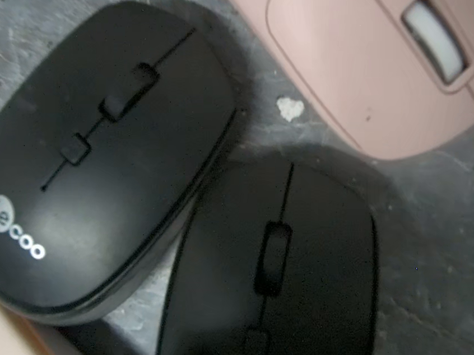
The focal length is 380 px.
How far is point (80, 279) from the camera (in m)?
0.102
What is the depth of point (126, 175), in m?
0.100
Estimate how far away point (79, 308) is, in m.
0.105
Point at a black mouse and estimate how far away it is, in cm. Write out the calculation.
Pixel: (273, 322)
Edges: (161, 319), (374, 336)
Apparent size = √((374 - 161)² + (336 - 319)²) = 214 px
Physical size ≈ 5.7 cm
Depth = focal length × physical size / apparent size = 380 × 5.7 / 214 = 10.1 cm
